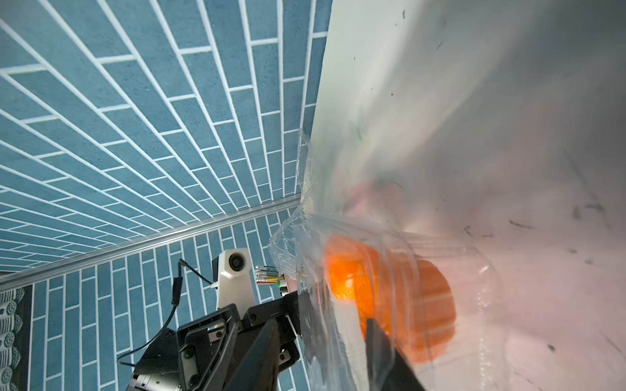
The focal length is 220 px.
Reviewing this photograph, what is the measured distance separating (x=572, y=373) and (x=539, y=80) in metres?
0.126

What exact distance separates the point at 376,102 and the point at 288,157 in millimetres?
380

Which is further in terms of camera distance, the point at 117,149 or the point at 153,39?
the point at 117,149

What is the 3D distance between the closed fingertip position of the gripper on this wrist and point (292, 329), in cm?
15.8

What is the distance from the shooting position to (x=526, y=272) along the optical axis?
11.2cm

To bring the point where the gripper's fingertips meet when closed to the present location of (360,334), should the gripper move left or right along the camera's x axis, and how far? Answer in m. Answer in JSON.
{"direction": "right", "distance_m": 0.024}

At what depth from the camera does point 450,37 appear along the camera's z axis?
12.1cm

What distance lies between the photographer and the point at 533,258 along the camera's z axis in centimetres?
10.7

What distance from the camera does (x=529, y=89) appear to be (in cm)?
9.3

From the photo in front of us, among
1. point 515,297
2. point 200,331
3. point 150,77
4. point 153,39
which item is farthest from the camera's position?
point 150,77

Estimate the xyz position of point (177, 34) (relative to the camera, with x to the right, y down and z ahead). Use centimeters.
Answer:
(-15.1, -17.0, 24.0)

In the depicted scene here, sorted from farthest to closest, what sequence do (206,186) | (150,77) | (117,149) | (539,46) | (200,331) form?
(206,186) → (117,149) → (150,77) → (200,331) → (539,46)

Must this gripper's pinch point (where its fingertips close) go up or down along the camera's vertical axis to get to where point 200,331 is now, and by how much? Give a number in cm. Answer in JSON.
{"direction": "down", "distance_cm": 4.2}

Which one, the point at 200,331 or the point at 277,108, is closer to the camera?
the point at 200,331

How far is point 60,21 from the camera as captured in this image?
20.0cm

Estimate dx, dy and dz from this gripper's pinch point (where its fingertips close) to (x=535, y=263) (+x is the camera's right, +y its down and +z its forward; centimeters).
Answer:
(10.6, -2.3, 1.2)

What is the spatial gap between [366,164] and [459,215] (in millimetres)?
118

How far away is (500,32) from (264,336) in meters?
0.156

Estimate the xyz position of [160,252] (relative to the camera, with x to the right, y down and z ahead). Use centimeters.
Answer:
(-50.4, 15.3, 71.6)

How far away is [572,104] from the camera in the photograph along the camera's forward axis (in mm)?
82

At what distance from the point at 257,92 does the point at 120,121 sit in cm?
19.6

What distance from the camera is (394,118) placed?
18.2cm

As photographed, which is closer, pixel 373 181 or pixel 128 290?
pixel 373 181

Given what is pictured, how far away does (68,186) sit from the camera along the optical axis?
394 millimetres

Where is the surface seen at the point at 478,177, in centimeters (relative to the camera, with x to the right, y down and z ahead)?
(9.2, -1.3, 12.5)

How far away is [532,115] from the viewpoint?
94 mm

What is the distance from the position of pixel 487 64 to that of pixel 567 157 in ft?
0.171
